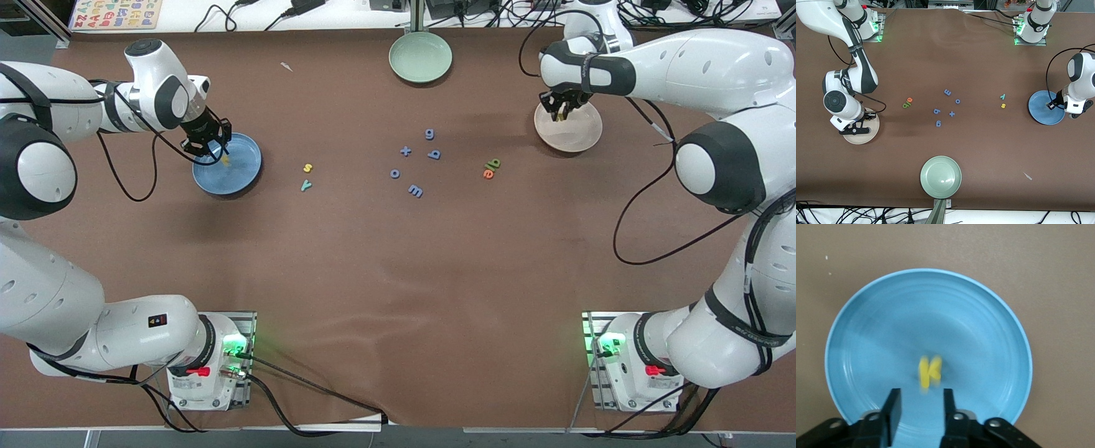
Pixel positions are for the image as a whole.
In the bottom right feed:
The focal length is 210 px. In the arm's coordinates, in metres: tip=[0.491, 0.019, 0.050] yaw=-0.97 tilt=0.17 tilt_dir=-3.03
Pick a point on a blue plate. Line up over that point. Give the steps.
Blue plate: at (868, 325)
Going straight down, the gripper lands at: (927, 372)
Error right in the picture ~ -0.059 m
Error up in the picture ~ 0.049 m
Picture right, in the arm's axes = (cos(yaw), sin(yaw)) = (cos(-0.97), sin(-0.97)) = (0.565, -0.825)
Picture up, in the arm's axes = (-sin(yaw), cos(yaw)) = (0.825, 0.565)
Move = error right * picture right + error up * picture up = -0.059 * (0.565, -0.825) + 0.049 * (0.825, 0.565) = (0.007, 0.076) m
New position = tip + move = (0.491, 0.019) + (0.007, 0.076) = (0.498, 0.095) m
Distance to move = sqrt(0.007**2 + 0.076**2) = 0.076 m
Lined up already (within 0.02 m)? 0.076 >= 0.02, so no
